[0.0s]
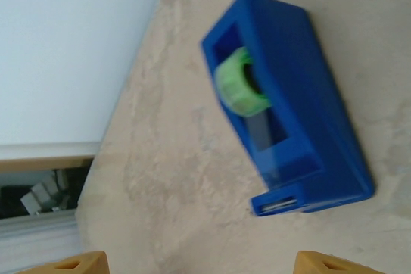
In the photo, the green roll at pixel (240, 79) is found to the right of the gripper.
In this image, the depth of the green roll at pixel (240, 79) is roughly 7.4 inches.
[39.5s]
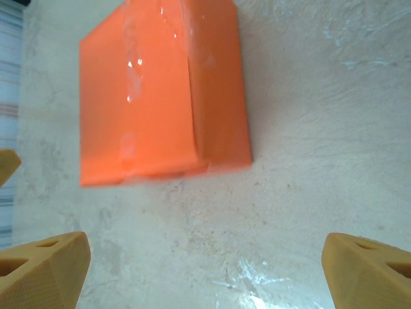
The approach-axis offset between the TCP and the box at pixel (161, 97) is 4.0 inches.
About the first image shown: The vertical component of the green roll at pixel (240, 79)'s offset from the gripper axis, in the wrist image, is 1.2 inches up.
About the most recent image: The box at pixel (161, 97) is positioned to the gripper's left.
